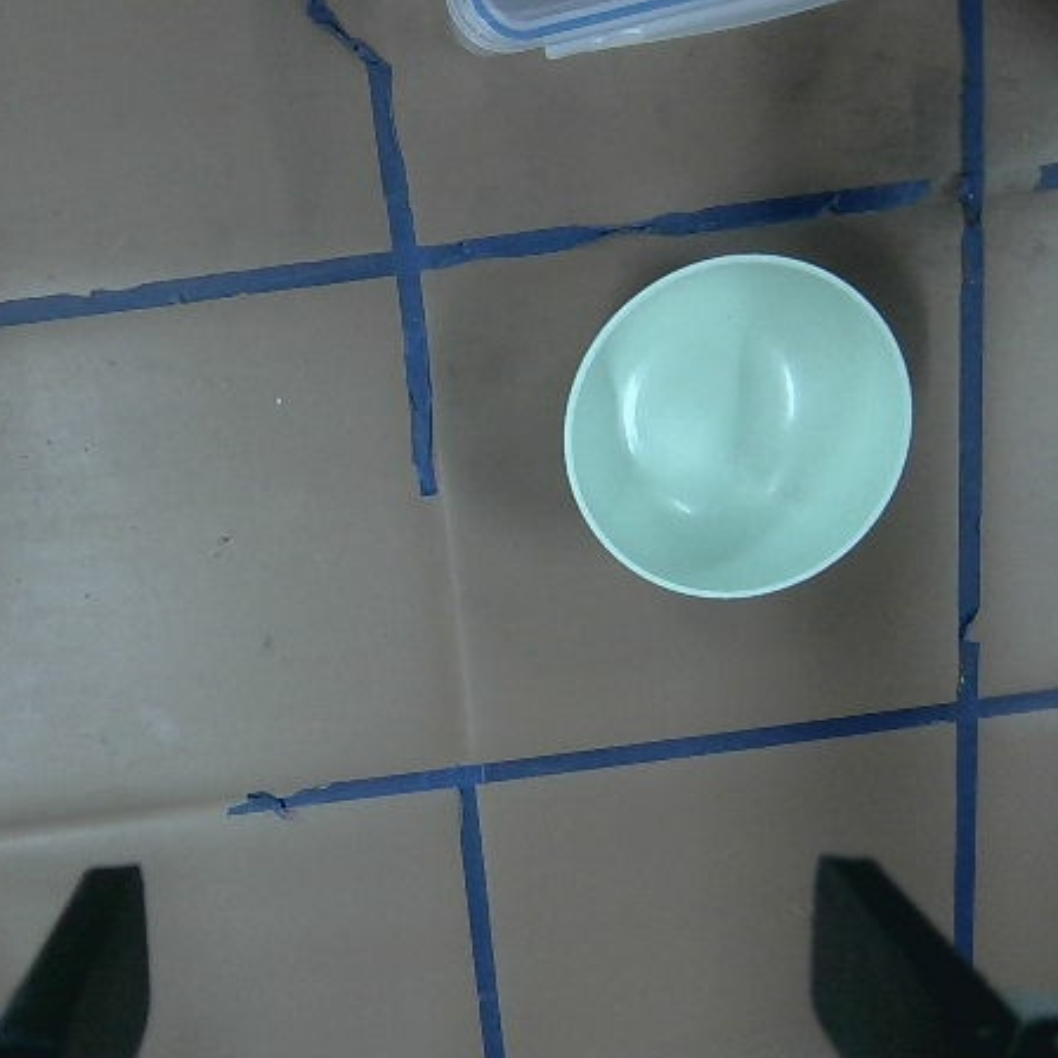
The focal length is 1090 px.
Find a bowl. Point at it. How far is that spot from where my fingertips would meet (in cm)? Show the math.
Where the fingertips would meet: at (475, 894), depth ≈ 16.0 cm
Bowl: at (742, 402), depth ≈ 46.9 cm
Ahead = object depth - fingertip depth = 46.9 - 16.0 = 30.9 cm
Right of the fingertips ≈ 13.6 cm
Down from the fingertips ≈ -9.5 cm
Distance = sqrt(ahead^2 + right^2 + down^2) = sqrt(30.9^2 + 13.6^2 + (-9.5)^2) = 35.1 cm
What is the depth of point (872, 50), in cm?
43.9
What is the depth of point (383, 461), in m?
0.473
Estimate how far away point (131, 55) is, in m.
0.430
